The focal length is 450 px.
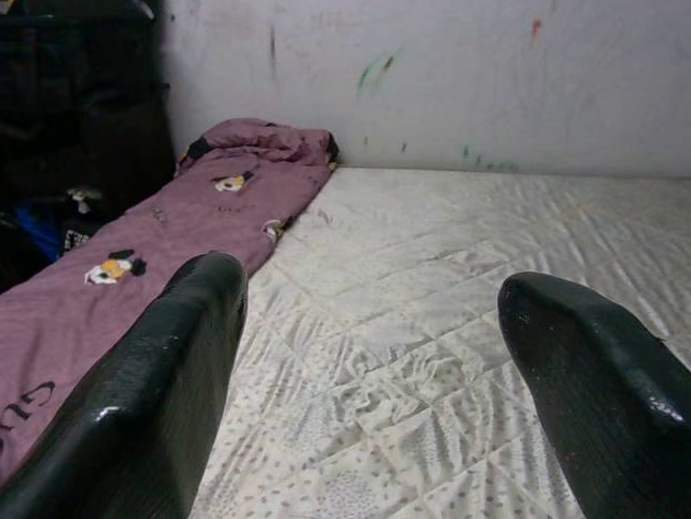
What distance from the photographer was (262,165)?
1305 millimetres

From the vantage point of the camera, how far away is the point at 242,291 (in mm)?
100

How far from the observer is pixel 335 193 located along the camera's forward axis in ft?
3.950

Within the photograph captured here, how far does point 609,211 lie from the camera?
3.408 feet

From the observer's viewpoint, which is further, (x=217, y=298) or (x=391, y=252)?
(x=391, y=252)

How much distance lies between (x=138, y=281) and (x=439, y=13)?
3.231 ft

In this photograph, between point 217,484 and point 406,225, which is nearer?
point 217,484

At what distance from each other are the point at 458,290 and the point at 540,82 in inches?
28.50

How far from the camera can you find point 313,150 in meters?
1.285

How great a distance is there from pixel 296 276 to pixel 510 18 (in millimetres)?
866

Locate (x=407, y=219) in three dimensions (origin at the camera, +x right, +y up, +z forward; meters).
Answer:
(0.145, 0.093, 1.044)

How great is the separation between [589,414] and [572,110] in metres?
1.323

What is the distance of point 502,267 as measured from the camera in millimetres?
847

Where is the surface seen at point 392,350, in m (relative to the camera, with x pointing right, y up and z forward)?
(0.070, -0.137, 0.667)

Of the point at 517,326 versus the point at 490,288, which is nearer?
the point at 517,326

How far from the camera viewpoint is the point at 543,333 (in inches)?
3.29

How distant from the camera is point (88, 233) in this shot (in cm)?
122.0

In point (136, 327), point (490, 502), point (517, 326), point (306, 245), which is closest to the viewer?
point (136, 327)

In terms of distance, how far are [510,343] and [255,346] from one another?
2.060ft

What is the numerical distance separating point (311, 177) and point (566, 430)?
1.189 metres

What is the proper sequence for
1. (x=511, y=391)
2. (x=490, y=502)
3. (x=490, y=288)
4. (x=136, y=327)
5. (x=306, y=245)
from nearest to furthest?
(x=136, y=327), (x=490, y=502), (x=511, y=391), (x=490, y=288), (x=306, y=245)

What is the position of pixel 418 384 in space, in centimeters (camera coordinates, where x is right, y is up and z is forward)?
(10.0, -17.1, 60.7)

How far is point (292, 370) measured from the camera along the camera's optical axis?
0.641 meters
